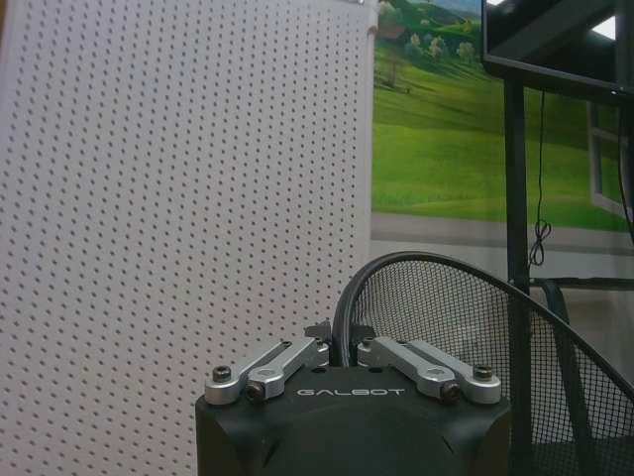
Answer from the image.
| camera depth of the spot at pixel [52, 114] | 52.4 centimetres |
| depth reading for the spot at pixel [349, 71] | 64.0 centimetres |
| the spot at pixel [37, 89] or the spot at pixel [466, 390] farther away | the spot at pixel [37, 89] |
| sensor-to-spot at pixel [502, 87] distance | 133.7 centimetres |
